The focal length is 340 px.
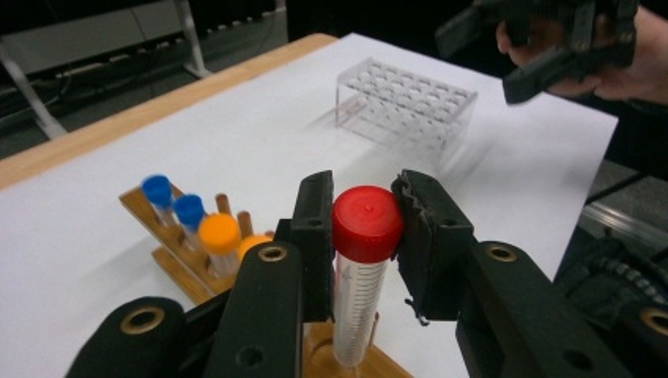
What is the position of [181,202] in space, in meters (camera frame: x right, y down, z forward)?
(-0.089, 0.008, 0.201)

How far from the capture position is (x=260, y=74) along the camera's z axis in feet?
2.05

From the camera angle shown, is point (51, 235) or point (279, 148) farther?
point (279, 148)

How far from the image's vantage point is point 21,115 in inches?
61.03

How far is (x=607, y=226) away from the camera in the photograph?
46.03 inches

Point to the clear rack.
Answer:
[405,101]

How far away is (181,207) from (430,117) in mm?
279

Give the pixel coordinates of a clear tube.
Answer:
[358, 307]

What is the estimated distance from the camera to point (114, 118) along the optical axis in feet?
1.69

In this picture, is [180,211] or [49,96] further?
[49,96]

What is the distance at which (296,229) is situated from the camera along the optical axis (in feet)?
0.25

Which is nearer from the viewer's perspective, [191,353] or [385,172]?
[191,353]

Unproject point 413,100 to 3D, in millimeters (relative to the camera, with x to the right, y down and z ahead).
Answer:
(93, -105, 399)

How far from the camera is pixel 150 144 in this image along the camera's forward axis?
1.446 feet

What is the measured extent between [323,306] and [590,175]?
0.46 metres

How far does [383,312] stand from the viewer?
282mm

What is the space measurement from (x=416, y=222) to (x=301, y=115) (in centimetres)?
43.2

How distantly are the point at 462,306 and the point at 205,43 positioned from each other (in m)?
2.50

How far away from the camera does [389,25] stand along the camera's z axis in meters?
1.20
